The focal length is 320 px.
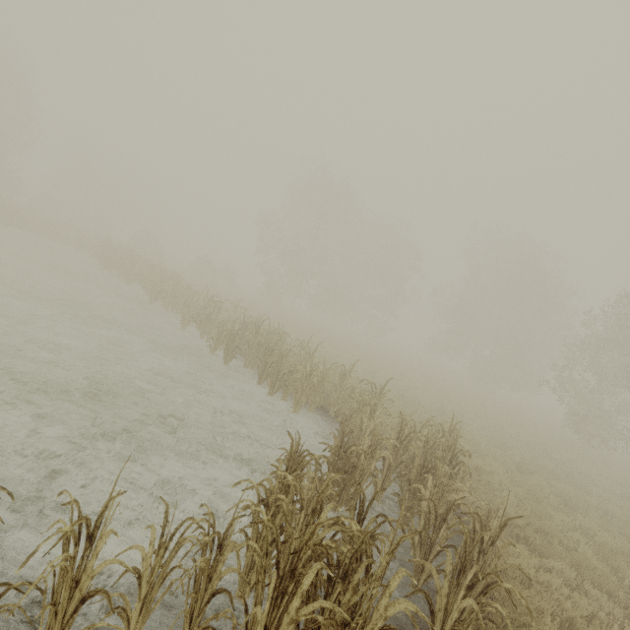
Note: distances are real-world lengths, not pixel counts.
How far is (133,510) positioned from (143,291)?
17706 mm

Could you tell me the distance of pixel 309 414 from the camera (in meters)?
10.1

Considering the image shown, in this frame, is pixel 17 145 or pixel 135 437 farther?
pixel 17 145

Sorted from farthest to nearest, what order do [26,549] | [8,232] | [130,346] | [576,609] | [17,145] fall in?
[17,145] > [8,232] > [130,346] > [576,609] > [26,549]

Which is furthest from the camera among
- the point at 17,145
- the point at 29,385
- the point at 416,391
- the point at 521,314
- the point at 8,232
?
the point at 17,145

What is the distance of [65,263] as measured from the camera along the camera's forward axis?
1975 cm

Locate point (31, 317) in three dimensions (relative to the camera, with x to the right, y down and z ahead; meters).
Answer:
(-9.10, 0.08, 10.12)

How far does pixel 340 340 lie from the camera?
30.2 metres

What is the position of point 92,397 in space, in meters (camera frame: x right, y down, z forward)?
(-5.00, 1.84, 7.06)

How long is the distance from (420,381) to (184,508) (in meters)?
20.9

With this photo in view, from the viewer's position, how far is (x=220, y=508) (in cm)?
514

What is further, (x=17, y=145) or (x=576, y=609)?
(x=17, y=145)

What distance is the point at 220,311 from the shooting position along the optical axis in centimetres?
1380

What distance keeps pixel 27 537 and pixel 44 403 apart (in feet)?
11.3

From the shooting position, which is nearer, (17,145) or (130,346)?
(130,346)

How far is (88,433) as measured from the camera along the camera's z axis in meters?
5.86

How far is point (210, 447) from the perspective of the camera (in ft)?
22.0

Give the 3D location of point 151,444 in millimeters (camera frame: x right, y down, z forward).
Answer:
(-3203, 2530, 6156)
